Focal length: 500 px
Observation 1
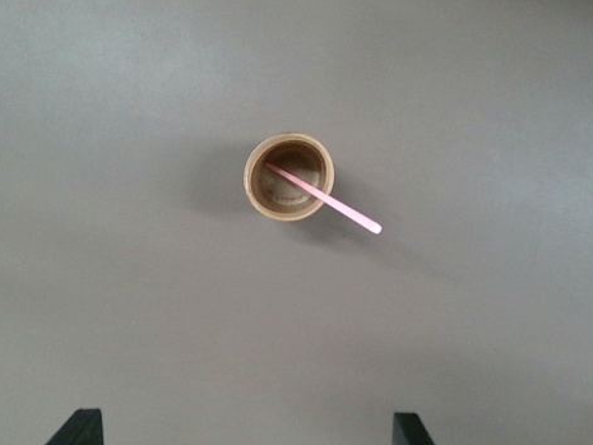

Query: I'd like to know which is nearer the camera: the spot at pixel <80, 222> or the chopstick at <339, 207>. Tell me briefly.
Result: The chopstick at <339, 207>.
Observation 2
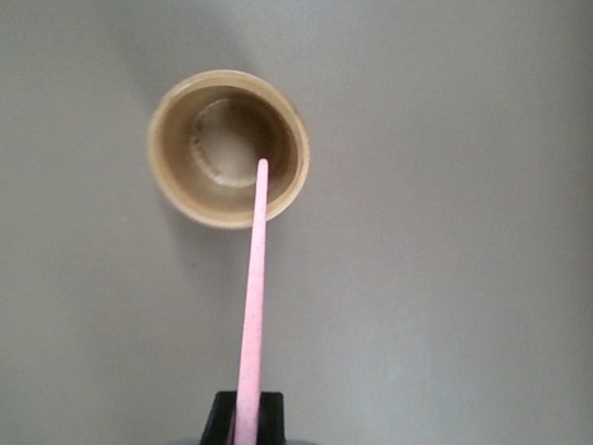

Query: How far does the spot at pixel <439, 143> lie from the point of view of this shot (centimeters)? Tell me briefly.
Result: Estimated at 40.0 cm.
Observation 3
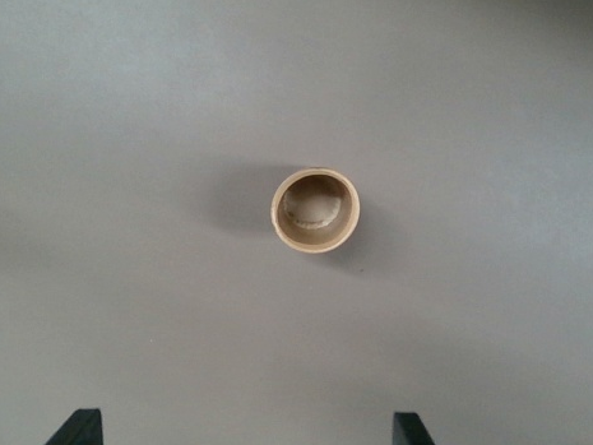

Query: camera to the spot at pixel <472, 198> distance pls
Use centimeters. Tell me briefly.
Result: Approximately 58.4 cm.
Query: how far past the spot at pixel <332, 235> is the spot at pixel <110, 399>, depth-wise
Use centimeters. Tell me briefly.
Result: It's 8.9 cm farther away.
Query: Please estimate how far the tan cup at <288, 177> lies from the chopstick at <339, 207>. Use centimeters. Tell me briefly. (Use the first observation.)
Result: About 7.0 cm, straight-line.
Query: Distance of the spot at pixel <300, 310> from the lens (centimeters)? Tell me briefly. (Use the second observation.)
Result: Around 42.0 cm.
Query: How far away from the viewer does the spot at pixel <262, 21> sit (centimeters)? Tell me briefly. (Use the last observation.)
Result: Roughly 56.3 cm.
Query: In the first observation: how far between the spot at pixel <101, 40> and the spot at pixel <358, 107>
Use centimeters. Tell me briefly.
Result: The distance is about 30.3 cm.
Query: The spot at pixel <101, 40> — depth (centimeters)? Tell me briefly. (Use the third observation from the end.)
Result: 56.3 cm or so.
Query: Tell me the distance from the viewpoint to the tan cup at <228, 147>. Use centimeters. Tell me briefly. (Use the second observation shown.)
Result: About 37.1 cm.
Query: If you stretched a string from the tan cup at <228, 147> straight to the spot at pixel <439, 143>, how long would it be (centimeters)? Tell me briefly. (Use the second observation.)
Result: 16.7 cm or so.
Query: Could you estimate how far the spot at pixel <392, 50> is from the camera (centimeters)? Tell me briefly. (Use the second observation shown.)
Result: The camera is 38.1 cm from the spot at pixel <392, 50>.
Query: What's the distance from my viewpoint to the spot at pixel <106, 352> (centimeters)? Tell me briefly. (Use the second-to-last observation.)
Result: 41.3 cm, roughly.
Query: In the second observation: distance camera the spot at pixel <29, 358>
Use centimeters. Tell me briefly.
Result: Approximately 40.8 cm.
